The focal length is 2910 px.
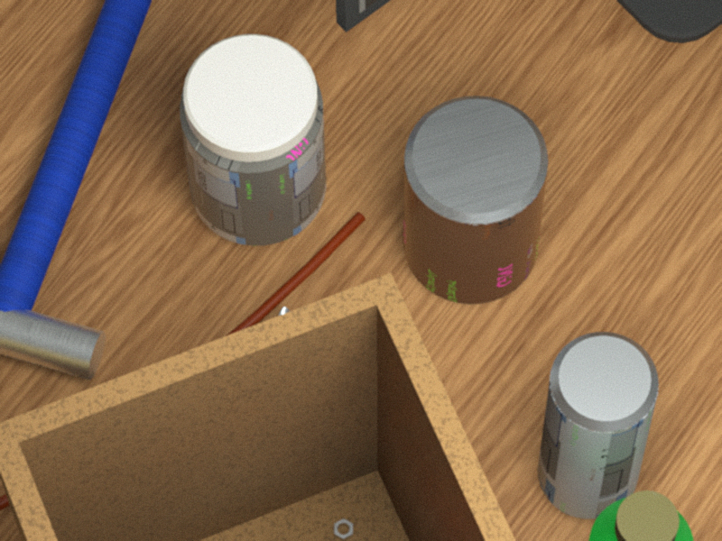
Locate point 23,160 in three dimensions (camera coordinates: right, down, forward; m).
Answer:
(-0.187, -0.061, 1.621)

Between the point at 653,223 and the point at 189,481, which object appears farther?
the point at 653,223

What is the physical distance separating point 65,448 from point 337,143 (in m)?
0.342

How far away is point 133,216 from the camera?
1.606 metres

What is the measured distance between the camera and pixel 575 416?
1413 mm

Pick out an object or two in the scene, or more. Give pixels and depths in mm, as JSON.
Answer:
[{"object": "nut", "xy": [338, 526], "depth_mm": 1524}]

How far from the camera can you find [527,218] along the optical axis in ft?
4.940

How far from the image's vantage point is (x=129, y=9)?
1.633 metres

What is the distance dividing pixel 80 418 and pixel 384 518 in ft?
0.849

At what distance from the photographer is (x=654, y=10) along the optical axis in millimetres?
1646

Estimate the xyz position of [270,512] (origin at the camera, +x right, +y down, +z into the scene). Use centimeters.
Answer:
(-4.8, 12.7, 153.0)

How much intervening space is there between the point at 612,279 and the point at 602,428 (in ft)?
0.629

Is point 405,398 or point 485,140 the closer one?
point 405,398

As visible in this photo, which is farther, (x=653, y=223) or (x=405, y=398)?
(x=653, y=223)

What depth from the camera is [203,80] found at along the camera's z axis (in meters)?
1.510

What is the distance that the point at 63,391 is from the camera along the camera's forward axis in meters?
1.563

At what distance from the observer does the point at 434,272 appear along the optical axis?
1.555 m

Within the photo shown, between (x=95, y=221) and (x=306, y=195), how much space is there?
126 mm
